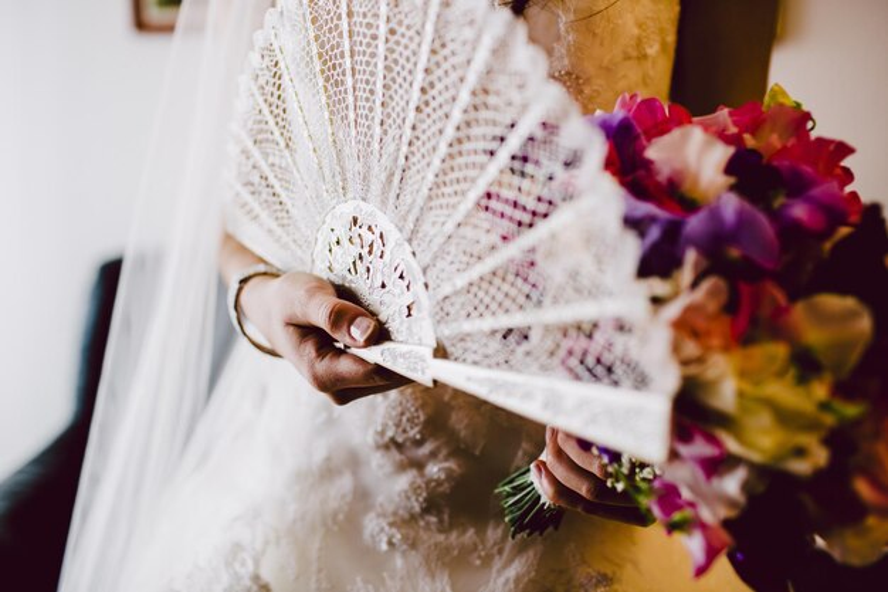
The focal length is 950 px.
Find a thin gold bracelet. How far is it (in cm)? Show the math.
Pixel: (236, 304)
Edges: (247, 269), (250, 344)
Span in pixels = √((250 - 247)² + (344 - 269)²) = 75 px
Physical span ≈ 5.0 cm
Depth = focal length × physical span / span in pixels = 950 × 5.0 / 75 = 63.3 cm
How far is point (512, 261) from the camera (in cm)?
40.3
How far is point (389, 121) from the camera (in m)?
0.47
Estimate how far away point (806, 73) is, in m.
0.74
